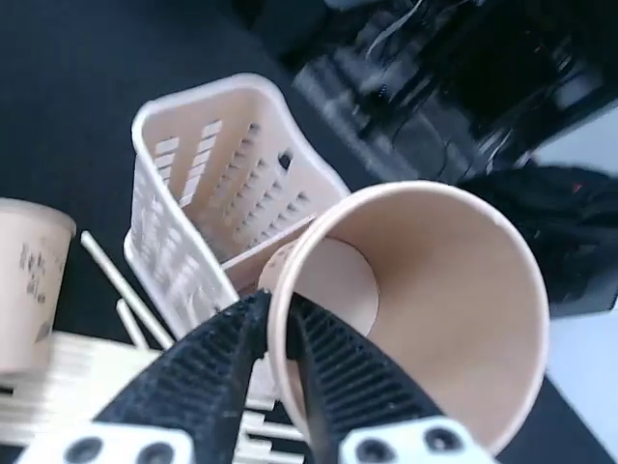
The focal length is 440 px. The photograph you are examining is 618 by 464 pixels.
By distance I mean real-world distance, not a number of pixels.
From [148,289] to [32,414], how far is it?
0.097 m

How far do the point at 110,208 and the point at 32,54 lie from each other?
135mm

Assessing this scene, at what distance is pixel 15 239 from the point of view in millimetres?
252

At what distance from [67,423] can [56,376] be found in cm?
2.9

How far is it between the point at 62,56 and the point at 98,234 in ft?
0.482

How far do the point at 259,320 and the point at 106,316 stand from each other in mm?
217

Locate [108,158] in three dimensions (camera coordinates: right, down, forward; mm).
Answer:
(-145, -50, 328)

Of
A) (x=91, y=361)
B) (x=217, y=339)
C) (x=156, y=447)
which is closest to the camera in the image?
(x=156, y=447)

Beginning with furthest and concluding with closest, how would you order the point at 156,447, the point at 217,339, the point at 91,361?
the point at 91,361 > the point at 217,339 > the point at 156,447

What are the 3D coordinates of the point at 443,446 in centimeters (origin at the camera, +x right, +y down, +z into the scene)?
(2.5, 3.9, 7.7)

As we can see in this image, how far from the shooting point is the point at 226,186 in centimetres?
34.1

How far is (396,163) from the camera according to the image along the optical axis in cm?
143.3

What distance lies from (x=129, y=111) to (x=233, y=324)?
28.9 centimetres

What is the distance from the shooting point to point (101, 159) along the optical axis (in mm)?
326

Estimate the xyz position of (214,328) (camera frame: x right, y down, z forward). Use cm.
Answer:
(-2.2, 2.5, 10.8)

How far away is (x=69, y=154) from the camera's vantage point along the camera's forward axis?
31.7cm

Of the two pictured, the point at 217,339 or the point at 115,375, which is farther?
the point at 115,375

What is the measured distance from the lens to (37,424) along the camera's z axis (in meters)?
0.259

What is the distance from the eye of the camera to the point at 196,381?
0.299ft

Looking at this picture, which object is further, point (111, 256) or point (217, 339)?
point (111, 256)

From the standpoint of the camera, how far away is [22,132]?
12.19 inches

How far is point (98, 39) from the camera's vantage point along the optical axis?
35.7 cm

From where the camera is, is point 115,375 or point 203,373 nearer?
point 203,373
